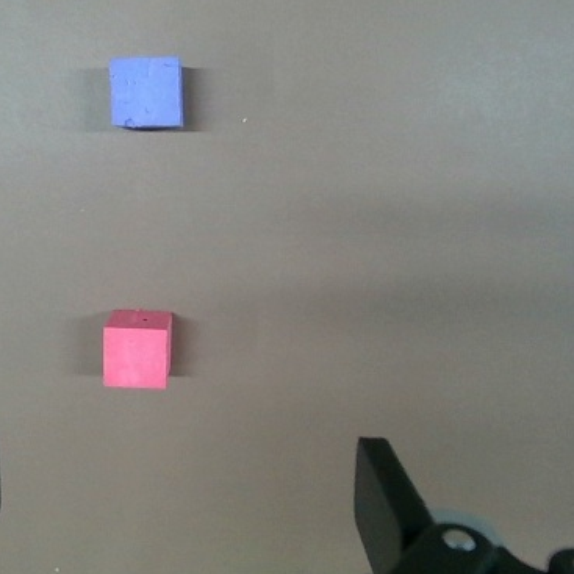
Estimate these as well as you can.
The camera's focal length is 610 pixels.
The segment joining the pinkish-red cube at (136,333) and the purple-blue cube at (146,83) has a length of 228mm.
